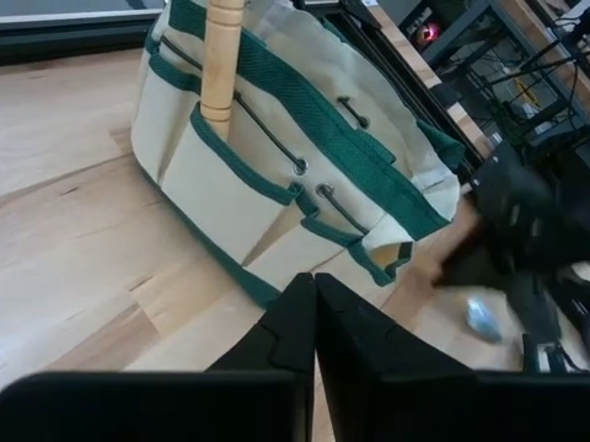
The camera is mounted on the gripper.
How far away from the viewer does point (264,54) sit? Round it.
Point (264,54) has a depth from the camera of 9 in.

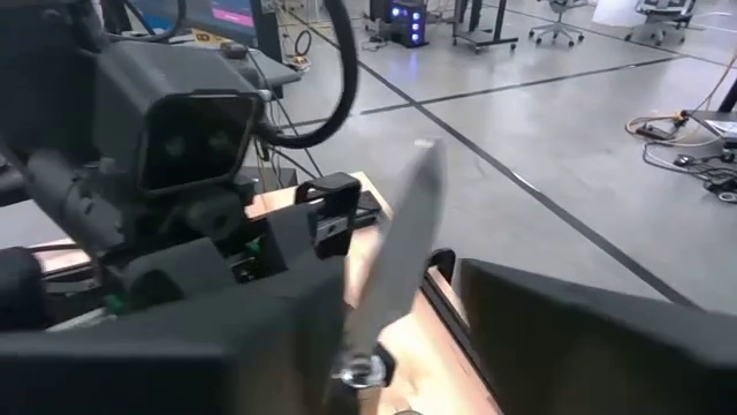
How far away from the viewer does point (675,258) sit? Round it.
Point (675,258) has a depth from the camera of 72 in.

